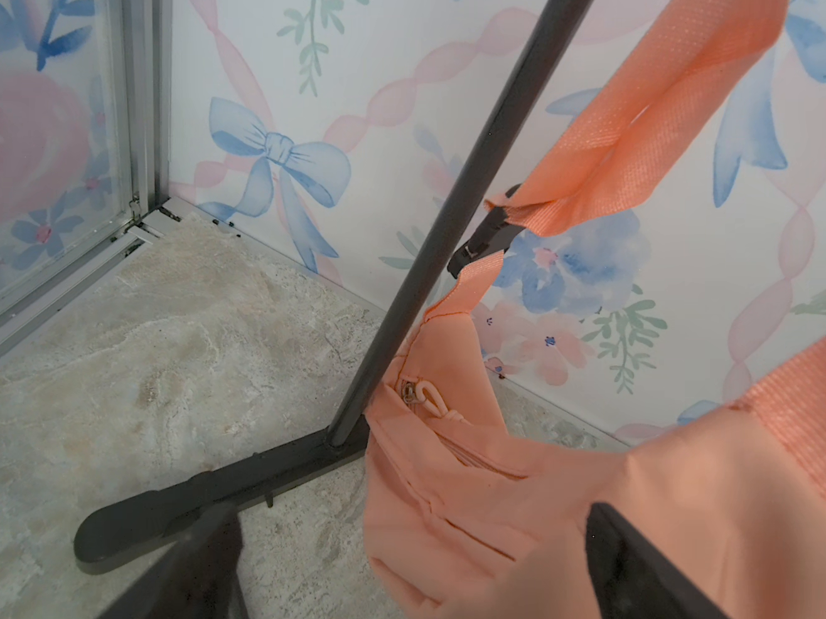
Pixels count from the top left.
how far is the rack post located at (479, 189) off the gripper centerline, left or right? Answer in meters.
right by 0.027 m
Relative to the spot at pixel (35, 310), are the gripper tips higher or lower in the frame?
lower
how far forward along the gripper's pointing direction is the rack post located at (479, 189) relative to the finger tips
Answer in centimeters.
11.1 cm
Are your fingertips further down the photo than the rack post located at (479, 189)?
yes
